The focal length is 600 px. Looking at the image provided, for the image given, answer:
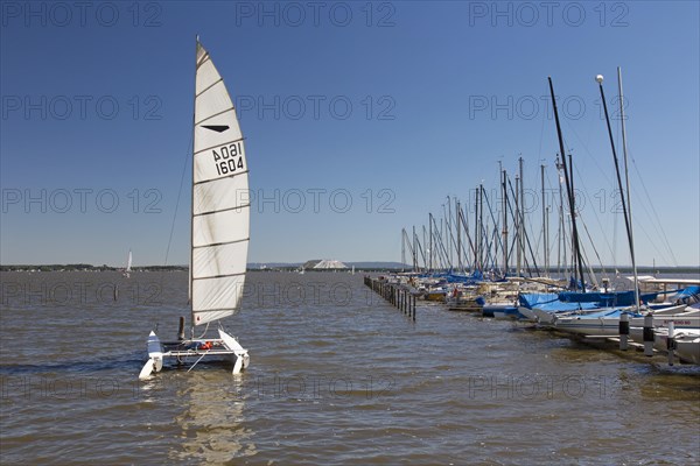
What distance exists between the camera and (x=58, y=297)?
59.9 metres

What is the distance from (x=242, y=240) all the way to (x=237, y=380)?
14.2 ft

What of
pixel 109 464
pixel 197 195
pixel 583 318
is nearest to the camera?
pixel 109 464

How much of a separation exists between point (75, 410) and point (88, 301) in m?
46.4

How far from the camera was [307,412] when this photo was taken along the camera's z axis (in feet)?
41.6

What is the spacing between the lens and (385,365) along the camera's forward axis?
62.1ft

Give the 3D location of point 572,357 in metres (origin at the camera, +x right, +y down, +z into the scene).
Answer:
(7.57, 4.23, 20.31)

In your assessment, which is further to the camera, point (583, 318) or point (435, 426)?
point (583, 318)

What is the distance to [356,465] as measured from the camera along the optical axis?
31.1 feet

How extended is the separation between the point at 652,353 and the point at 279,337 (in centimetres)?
1541

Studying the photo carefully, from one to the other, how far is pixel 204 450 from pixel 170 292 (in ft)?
217

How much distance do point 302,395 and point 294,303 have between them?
3993 cm

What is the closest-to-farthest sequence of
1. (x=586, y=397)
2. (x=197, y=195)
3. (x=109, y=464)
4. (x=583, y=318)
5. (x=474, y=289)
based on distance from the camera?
(x=109, y=464), (x=586, y=397), (x=197, y=195), (x=583, y=318), (x=474, y=289)

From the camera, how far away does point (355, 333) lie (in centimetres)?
2845

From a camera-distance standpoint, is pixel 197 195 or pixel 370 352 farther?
pixel 370 352

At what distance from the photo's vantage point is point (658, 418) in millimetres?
12023

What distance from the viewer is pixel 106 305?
49.1 meters

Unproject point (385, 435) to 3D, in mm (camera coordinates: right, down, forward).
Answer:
(656, 3732, 10992)

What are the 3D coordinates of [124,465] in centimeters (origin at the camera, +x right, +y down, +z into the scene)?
(-356, 367, 940)

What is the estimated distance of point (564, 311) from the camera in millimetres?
23688

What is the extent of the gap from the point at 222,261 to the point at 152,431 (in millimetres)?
7223

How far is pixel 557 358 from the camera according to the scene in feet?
66.0
